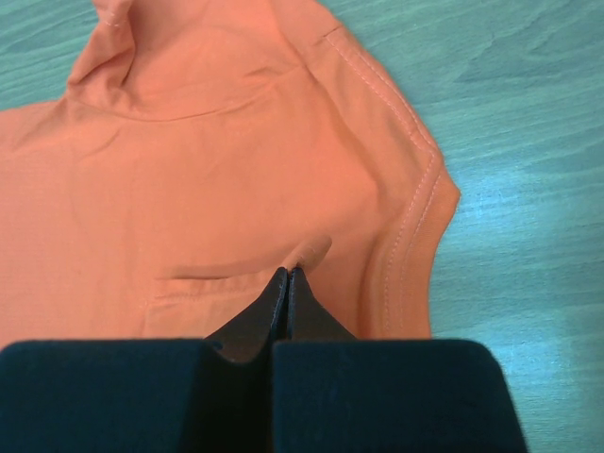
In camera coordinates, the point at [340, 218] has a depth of 23 centimeters.
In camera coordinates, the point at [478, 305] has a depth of 21 centimeters.
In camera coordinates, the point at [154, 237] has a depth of 26 centimeters.
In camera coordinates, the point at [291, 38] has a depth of 22 centimeters.
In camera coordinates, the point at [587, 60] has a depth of 20 centimeters.
